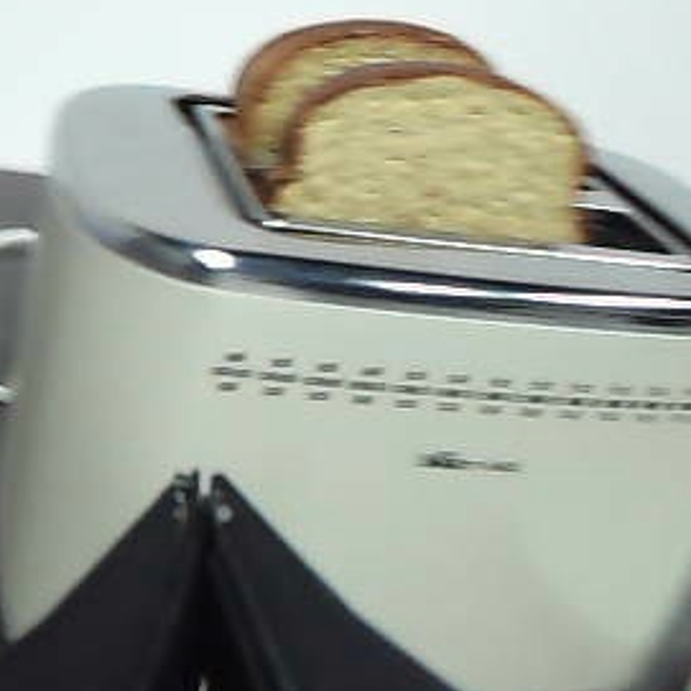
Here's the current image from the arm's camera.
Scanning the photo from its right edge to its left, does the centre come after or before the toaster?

After.

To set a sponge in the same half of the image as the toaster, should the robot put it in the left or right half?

Right.

